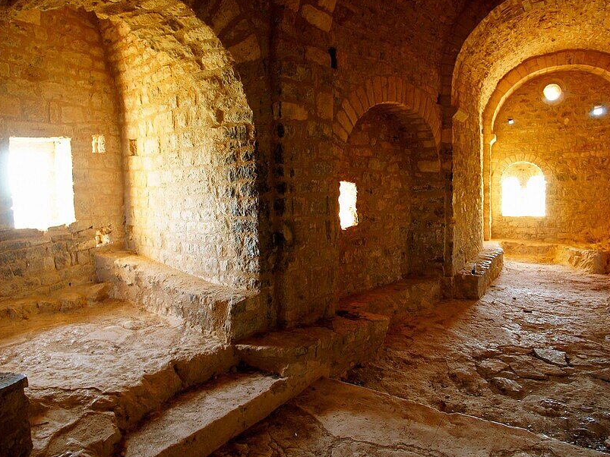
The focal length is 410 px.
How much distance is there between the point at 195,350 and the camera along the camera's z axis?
3286mm

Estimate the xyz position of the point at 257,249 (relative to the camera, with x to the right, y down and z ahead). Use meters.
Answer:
(-0.41, 0.17, 3.54)

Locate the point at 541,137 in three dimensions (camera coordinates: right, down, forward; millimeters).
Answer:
(6093, -2347, 10411)

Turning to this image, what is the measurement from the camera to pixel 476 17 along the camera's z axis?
18.4 feet

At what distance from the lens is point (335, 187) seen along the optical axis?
13.5ft

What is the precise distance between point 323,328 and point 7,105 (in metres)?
3.88

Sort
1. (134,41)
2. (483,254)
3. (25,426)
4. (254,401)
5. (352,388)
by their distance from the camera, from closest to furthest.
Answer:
(25,426)
(254,401)
(352,388)
(134,41)
(483,254)

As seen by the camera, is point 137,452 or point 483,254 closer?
point 137,452

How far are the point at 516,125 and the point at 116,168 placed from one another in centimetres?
975

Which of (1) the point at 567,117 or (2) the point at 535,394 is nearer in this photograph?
(2) the point at 535,394

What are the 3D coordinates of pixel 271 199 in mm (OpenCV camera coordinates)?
(-289, -260, 3606)

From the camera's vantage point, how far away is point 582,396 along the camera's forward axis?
12.5 feet

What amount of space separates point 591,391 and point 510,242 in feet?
23.6

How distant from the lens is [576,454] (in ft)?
8.18

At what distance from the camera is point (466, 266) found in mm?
7027

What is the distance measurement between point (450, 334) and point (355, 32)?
3.85m

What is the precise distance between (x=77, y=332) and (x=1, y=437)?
6.16 feet

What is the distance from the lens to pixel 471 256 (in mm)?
7435

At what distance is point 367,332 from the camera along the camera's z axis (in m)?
4.27

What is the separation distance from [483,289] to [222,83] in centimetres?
555

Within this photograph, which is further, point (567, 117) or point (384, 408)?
point (567, 117)

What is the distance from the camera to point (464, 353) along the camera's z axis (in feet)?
15.6

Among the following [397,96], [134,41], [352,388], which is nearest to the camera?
[352,388]
